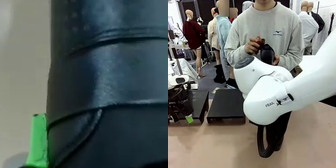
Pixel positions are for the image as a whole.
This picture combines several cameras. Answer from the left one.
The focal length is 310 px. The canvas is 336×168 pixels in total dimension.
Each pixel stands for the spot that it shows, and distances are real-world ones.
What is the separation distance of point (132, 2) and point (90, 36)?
1.9 centimetres

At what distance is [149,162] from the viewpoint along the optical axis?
0.308 feet

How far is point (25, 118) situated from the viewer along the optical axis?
25.4 cm

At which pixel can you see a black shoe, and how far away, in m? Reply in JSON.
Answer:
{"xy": [126, 24], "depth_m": 0.103}

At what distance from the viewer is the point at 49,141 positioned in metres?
0.113

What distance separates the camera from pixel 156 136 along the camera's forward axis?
0.095m

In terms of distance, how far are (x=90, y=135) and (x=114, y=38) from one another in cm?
3.3

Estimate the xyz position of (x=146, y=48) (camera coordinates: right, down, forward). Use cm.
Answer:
(2.1, -1.2, 10.1)

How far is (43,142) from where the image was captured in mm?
122

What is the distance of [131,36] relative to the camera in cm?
10.2

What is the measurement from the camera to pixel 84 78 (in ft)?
0.337

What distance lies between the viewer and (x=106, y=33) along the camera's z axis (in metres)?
0.103

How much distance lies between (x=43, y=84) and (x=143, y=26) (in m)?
0.159

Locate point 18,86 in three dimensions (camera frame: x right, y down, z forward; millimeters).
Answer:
(-53, 2, 245)
